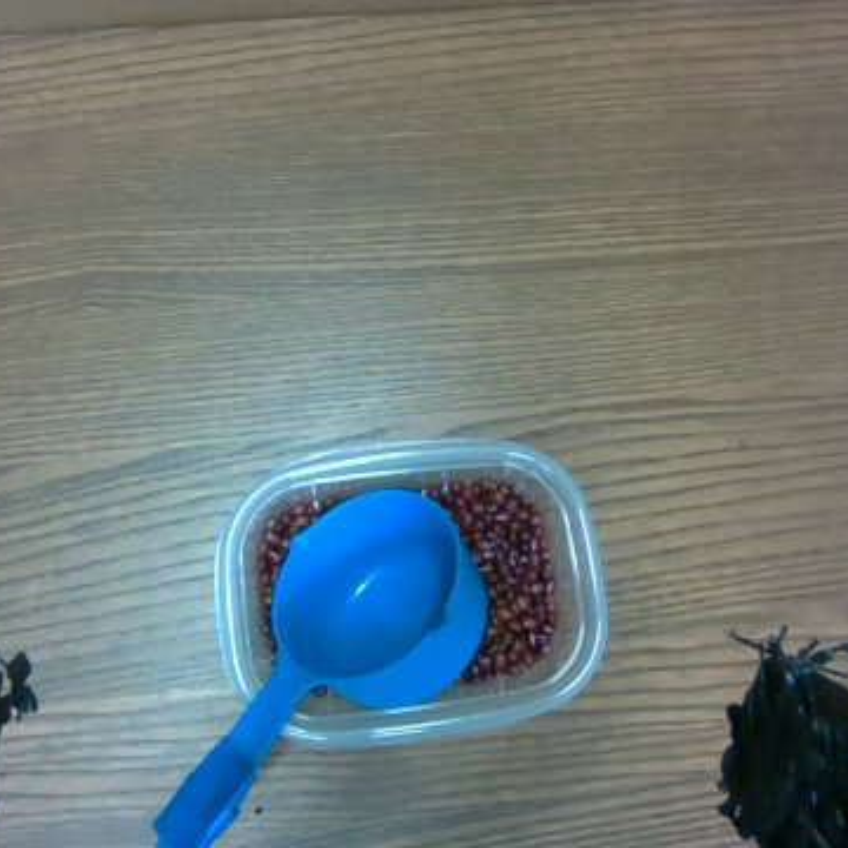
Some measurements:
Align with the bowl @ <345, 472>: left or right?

left

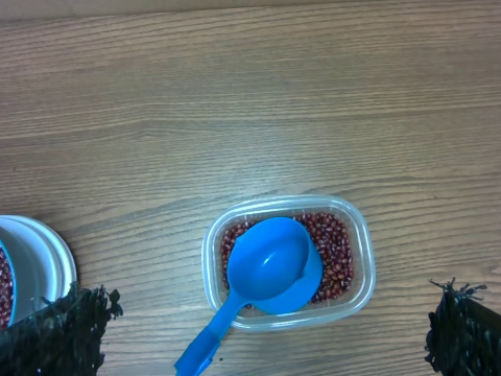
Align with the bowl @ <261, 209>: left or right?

left

